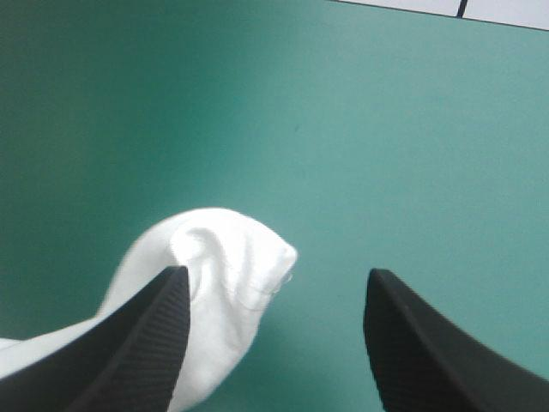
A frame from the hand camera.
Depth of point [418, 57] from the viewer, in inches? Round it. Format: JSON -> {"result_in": 14}
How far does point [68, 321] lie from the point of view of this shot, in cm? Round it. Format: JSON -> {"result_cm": 29}
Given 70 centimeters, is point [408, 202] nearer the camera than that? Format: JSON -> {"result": true}
